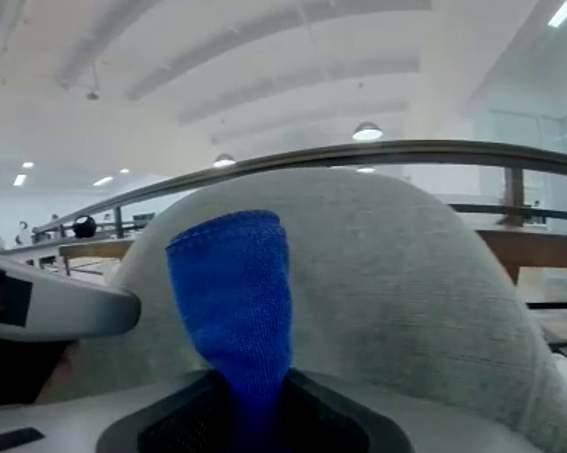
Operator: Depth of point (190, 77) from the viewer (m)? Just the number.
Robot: 3.736
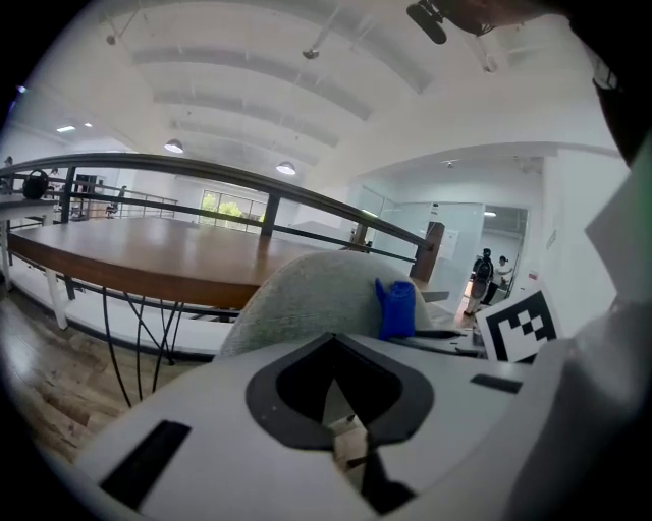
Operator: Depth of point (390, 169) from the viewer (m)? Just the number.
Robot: 2.305
